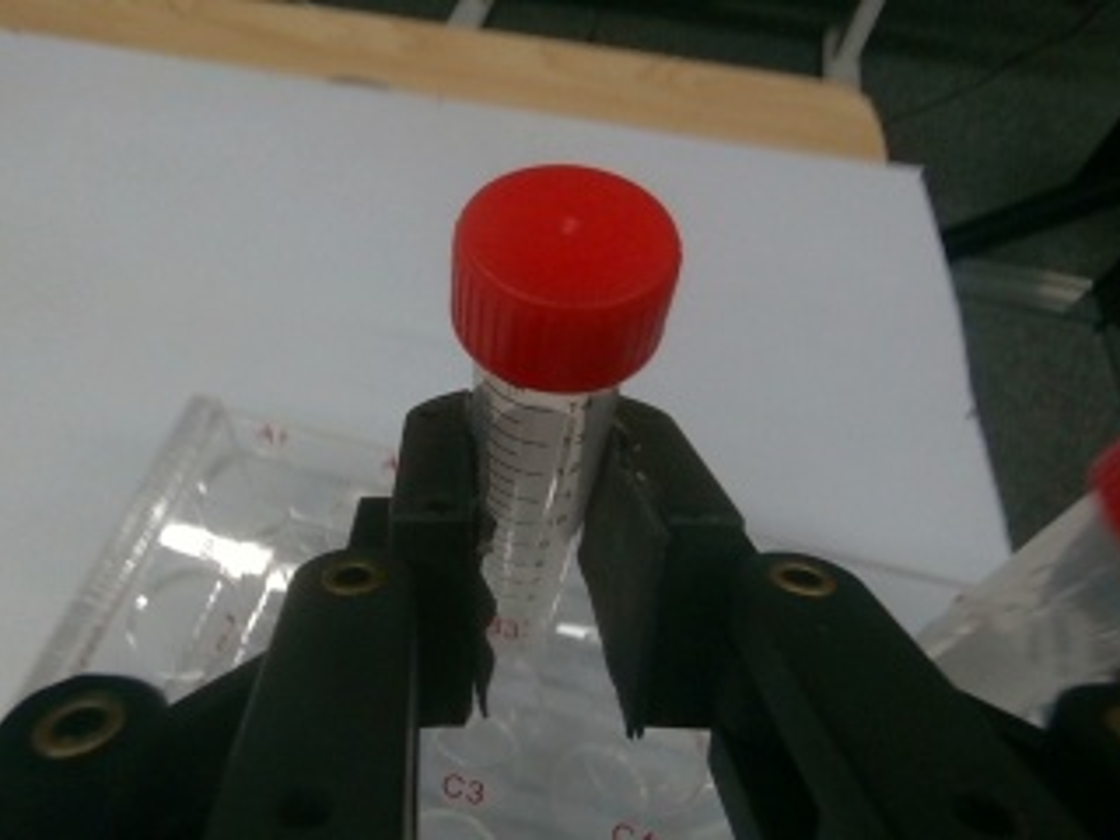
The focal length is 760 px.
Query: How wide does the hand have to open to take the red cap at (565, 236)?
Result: Around 1.8 cm
